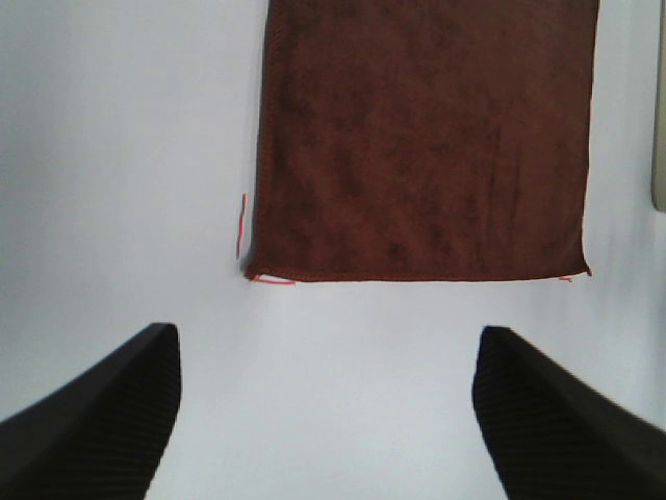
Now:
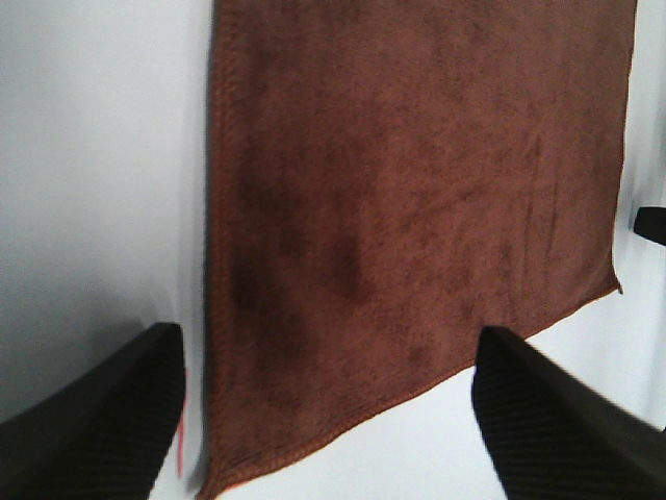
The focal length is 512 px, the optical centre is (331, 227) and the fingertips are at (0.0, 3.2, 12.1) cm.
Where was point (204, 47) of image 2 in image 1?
[264, 16]
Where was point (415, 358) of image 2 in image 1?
[394, 252]
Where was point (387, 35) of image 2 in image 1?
[374, 30]
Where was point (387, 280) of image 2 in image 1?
[372, 187]
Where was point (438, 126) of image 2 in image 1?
[412, 96]
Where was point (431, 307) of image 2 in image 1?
[406, 219]
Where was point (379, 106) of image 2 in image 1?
[368, 72]
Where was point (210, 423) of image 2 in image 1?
[257, 229]
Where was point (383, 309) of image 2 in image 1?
[369, 206]
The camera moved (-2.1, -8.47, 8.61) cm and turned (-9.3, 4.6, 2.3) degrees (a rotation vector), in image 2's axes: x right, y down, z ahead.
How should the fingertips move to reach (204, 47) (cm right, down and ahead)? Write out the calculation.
Same point in image 1: (264, 16)
Lens distortion: small
With the camera's turn undone = (264, 16) rotated by (9.3, -4.6, -2.3) degrees = (203, -89)
Shift in y = -89 − 47 = -136 px
Pixels from centre = -89 − 227 = -316 px
Depth = (focal length × move down − pixels from centre × move ahead) ÷ shift = (512 × (-8.47) − (-316) × 8.61) ÷ (-136) = (-4336.64 − (-2720.76)) ÷ (-136) = -1615.88 ÷ (-136) = 11.9 cm
Right of the camera = (x − centre x) × depth ÷ focal length = (204 − 331) × 11.9 ÷ 512 = -3.0 cm
Down from the camera = (y − centre y) × depth ÷ focal length = (47 − 227) × 11.9 ÷ 512 = -4.2 cm
From the fingertips = (right, down, depth) − fingertips = (-3.0, -4.2, 11.9) − (0.0, 3.2, 12.1) = (-3.0, -7.4, -0.2) cm
Between the fingers? no
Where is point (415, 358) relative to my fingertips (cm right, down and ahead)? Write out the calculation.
Same point in image 1: (394, 252)
Lens distortion: small
With the camera's turn undone = (394, 252) rotated by (9.3, -4.6, -2.3) degrees = (352, 167)
Shift in y = 167 − 358 = -191 px
Pixels from centre = 167 − 227 = -60 px
Depth = (focal length × move down − pixels from centre × move ahead) ÷ shift = (512 × (-8.47) − (-60) × 8.61) ÷ (-191) = (-4336.64 − (-516.6)) ÷ (-191) = -3820.04 ÷ (-191) = 20.0 cm
Right of the camera = (x − centre x) × depth ÷ focal length = (415 − 331) × 20.0 ÷ 512 = 3.3 cm
Down from the camera = (y − centre y) × depth ÷ focal length = (358 − 227) × 20.0 ÷ 512 = 5.1 cm
From the fingertips = (right, down, depth) − fingertips = (3.3, 5.1, 20.0) − (0.0, 3.2, 12.1) = (3.3, 1.9, 7.9) cm
Between the fingers? no
